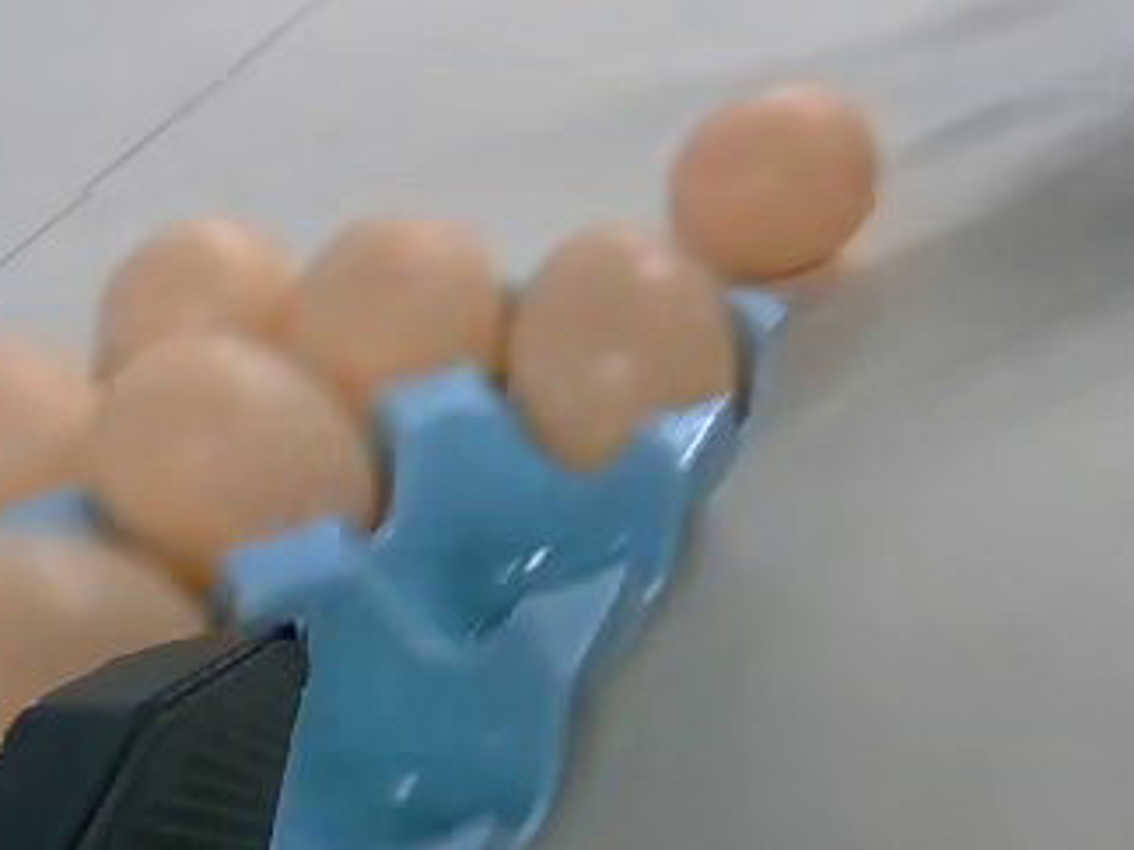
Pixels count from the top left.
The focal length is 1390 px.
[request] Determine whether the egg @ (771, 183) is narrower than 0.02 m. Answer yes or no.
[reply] no
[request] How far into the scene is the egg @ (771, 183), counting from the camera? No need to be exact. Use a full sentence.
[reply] The camera is separated from the egg @ (771, 183) by 30 cm.
